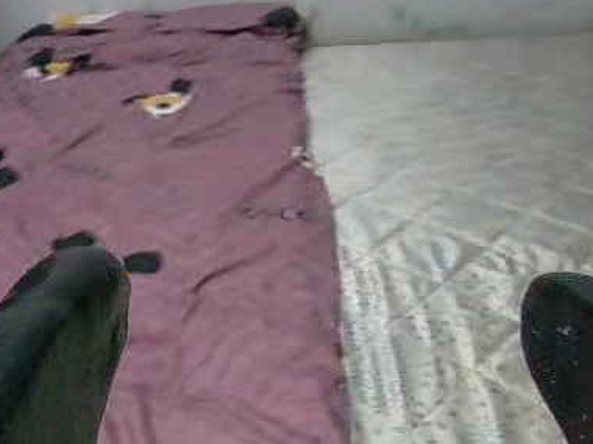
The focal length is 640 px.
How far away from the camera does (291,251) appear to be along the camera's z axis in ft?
2.34

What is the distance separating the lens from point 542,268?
0.70m

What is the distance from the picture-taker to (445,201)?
0.83m

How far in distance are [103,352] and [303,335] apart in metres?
0.50

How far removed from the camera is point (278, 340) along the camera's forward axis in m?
0.58

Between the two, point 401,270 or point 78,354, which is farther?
point 401,270

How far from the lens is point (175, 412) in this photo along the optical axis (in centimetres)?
52.3

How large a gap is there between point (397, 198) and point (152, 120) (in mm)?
430

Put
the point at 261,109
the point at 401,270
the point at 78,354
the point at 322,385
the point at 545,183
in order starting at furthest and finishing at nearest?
the point at 261,109, the point at 545,183, the point at 401,270, the point at 322,385, the point at 78,354

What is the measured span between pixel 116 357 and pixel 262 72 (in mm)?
1107

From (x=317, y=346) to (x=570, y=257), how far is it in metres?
0.33

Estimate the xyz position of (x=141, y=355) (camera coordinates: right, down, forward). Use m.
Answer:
(-0.148, 0.127, 0.592)

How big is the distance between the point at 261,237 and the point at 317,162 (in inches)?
9.40

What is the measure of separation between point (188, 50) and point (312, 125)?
1.164 feet

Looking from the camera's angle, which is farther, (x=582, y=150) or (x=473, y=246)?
(x=582, y=150)

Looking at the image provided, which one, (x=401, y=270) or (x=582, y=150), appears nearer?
(x=401, y=270)

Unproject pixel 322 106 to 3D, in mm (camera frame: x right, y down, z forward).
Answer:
(44, -204, 1125)

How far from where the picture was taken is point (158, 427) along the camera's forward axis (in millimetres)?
508

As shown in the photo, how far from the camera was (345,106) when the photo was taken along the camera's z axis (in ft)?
3.68

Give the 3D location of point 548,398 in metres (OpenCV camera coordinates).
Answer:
(0.039, 0.027, 0.097)

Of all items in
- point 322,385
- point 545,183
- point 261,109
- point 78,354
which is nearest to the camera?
point 78,354

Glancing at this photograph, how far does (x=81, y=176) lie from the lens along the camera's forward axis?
35.03 inches

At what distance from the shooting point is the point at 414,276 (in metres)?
0.70
